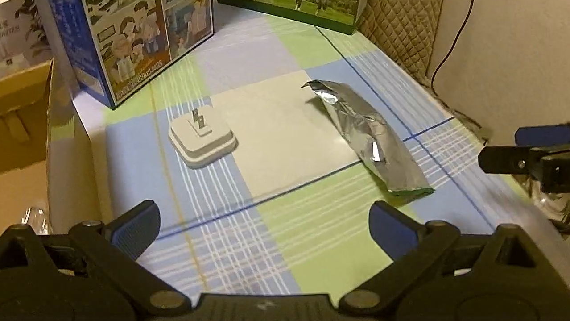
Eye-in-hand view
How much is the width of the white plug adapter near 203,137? Roughly 0.065 meters.
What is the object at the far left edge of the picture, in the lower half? An open cardboard box
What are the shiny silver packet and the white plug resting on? A checkered tablecloth
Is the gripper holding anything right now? No, the gripper is open and not holding anything.
